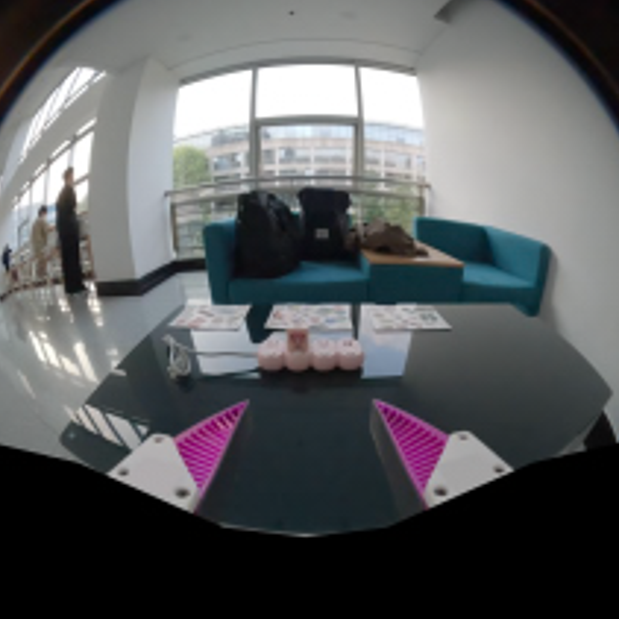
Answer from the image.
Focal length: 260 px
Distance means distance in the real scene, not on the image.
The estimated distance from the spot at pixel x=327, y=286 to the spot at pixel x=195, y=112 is 3.27 metres.
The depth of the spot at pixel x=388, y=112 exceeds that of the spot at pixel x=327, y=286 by 1.29 metres.
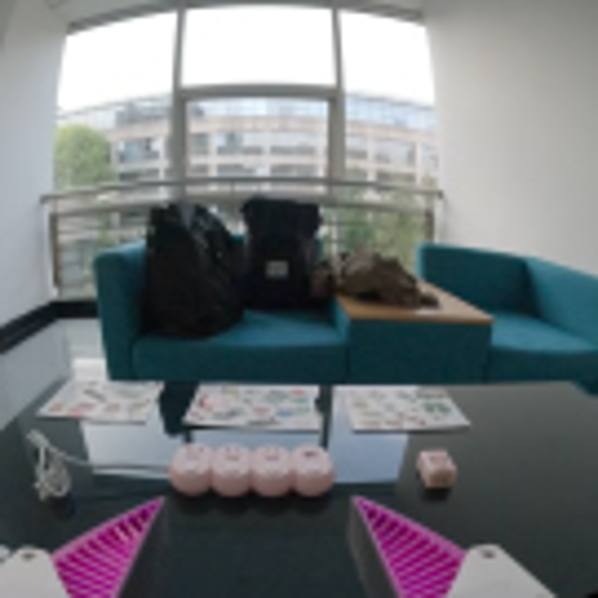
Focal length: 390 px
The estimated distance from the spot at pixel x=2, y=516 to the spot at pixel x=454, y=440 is 0.63 metres.
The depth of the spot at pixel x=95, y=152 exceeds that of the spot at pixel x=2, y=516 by 2.56 metres.
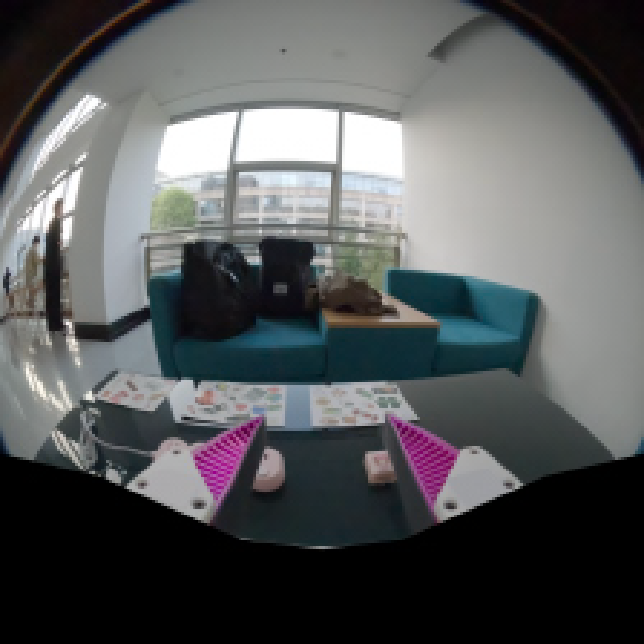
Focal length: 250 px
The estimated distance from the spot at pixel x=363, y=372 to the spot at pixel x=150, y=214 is 3.28 metres.
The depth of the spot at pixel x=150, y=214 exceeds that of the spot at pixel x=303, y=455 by 2.13 metres.
